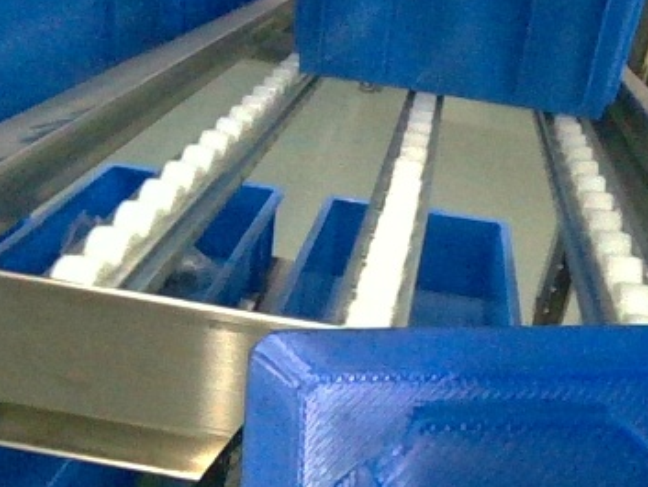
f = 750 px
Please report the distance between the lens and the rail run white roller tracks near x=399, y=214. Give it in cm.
The depth is 49.7 centimetres.
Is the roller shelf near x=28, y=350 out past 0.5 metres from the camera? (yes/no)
No
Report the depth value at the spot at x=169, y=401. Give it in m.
Its depth is about 0.341 metres.
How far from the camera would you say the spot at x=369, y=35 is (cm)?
It's 73.9 centimetres away.
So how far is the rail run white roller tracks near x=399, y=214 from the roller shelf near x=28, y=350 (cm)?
~24.8 centimetres
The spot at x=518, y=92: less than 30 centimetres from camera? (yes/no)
No
